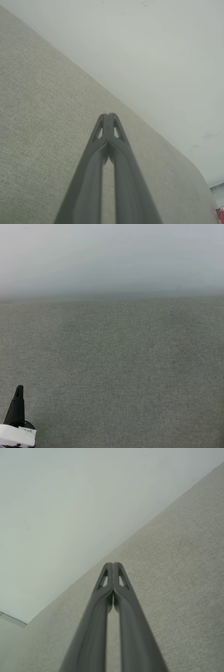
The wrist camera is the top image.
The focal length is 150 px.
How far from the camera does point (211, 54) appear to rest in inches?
22.30

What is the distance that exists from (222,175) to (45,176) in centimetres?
120.7

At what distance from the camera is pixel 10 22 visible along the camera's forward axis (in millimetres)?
328

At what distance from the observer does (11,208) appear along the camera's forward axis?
0.488ft

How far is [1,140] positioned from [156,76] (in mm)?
584

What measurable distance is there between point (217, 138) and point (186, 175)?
1.621 feet

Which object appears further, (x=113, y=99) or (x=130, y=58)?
(x=130, y=58)

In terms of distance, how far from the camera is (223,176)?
1003 mm

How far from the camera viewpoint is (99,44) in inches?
22.78

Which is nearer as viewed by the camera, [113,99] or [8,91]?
[8,91]

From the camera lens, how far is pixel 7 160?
0.550 ft

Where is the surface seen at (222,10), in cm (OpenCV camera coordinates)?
(37.7, -34.6, 48.1)

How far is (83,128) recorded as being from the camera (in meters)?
0.275

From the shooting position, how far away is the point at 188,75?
62.0 cm

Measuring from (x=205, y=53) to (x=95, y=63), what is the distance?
1.417ft

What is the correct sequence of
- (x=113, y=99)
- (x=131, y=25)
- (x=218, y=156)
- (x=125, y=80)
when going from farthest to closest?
1. (x=218, y=156)
2. (x=125, y=80)
3. (x=131, y=25)
4. (x=113, y=99)

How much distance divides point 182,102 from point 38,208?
2.249ft

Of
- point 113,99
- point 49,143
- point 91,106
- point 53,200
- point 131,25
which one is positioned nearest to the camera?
point 53,200

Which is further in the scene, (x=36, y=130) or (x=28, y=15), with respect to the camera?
(x=28, y=15)

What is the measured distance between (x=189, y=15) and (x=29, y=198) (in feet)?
2.119

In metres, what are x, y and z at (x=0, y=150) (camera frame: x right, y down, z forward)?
(-0.122, 0.042, 0.168)

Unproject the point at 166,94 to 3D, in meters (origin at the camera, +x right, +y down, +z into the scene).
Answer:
(0.248, -0.082, 0.680)

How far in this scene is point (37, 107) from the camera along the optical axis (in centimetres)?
23.4
